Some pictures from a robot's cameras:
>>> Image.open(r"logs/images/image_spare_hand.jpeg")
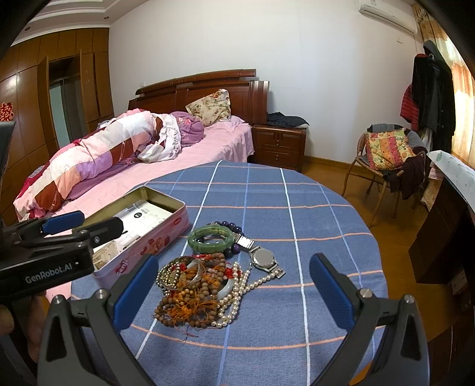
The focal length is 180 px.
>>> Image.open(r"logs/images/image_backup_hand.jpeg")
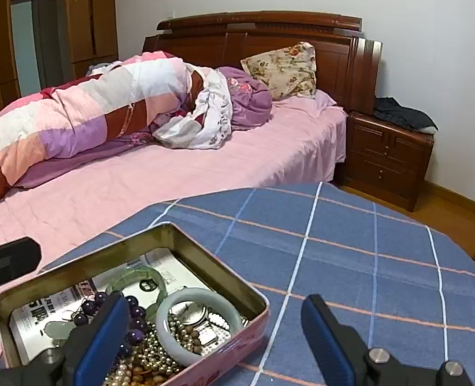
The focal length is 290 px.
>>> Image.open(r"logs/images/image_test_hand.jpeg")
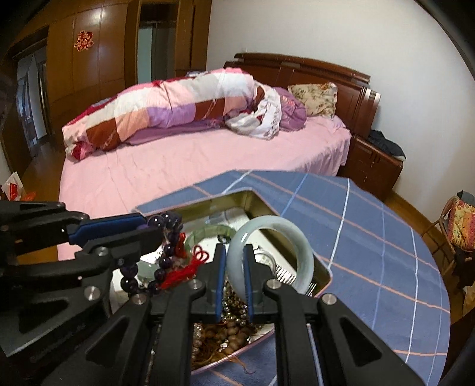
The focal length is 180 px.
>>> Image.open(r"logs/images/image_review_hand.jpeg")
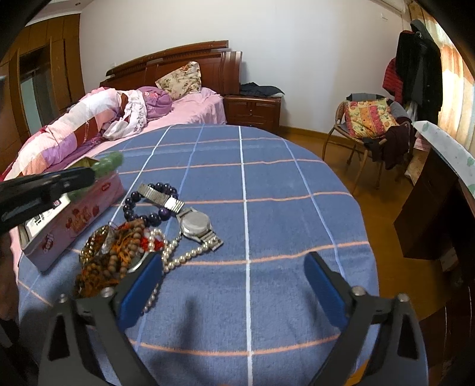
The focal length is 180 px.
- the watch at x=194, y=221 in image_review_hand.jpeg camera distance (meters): 0.199
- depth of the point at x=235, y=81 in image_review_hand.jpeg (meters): 1.468
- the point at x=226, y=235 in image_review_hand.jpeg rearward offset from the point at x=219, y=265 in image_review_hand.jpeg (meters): 0.027
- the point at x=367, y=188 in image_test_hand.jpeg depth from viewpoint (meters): 1.270
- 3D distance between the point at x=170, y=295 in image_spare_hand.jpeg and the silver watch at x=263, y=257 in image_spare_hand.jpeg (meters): 0.140
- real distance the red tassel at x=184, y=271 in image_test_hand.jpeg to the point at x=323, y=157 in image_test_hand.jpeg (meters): 1.001
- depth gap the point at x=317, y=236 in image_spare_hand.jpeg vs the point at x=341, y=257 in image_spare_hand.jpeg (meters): 0.048
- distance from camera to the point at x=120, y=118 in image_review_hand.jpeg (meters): 0.856
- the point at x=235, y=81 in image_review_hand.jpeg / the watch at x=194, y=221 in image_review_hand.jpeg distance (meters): 1.738
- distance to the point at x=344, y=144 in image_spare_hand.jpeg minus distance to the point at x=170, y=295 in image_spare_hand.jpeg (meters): 1.556
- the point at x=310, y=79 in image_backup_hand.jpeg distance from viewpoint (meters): 1.551
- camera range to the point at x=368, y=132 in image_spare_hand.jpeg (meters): 1.126
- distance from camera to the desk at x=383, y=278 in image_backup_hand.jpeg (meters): 0.281
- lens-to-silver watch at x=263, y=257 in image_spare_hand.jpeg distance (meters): 0.257
